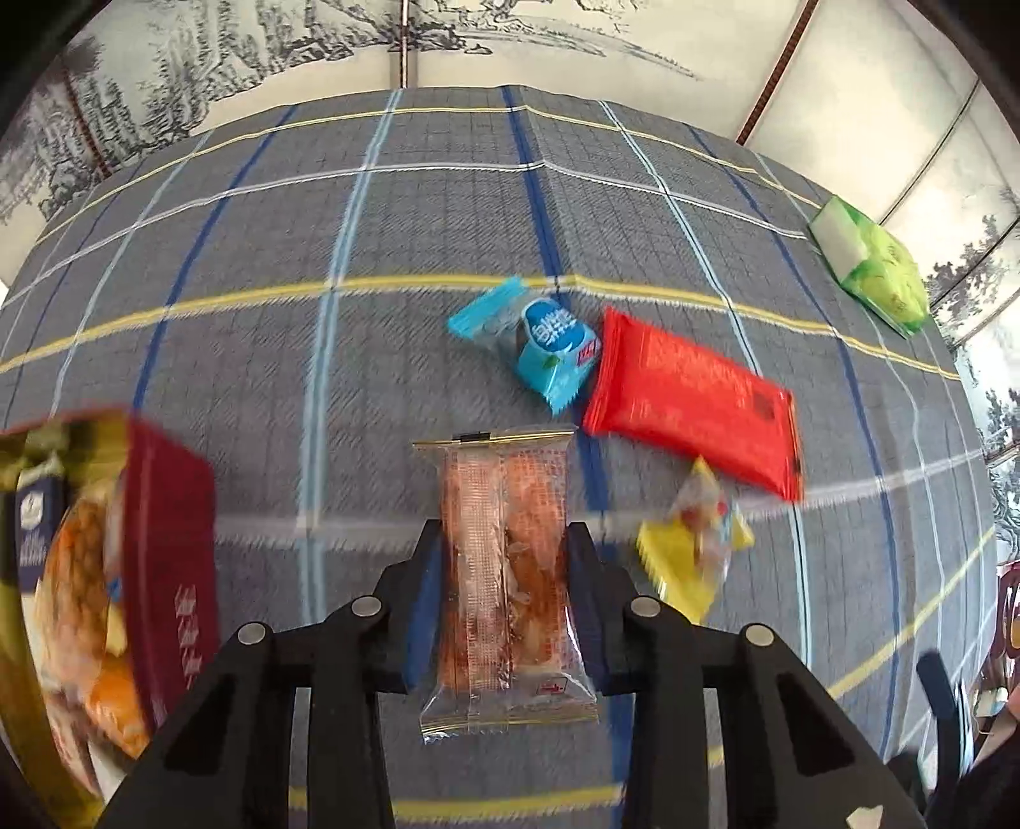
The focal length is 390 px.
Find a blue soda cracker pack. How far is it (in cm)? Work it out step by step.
Pixel: (550, 349)
Edge pixels: (478, 297), (584, 381)
Apparent span = sqrt((584 - 478)**2 + (381 - 297)**2) = 135 px
Physical span ~ 5.0 cm
Distance = focal length * physical span / apparent span = 390 * 5.0 / 135 = 14.4 cm
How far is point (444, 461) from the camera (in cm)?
11.9
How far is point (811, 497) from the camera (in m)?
0.153
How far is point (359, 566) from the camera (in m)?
0.122
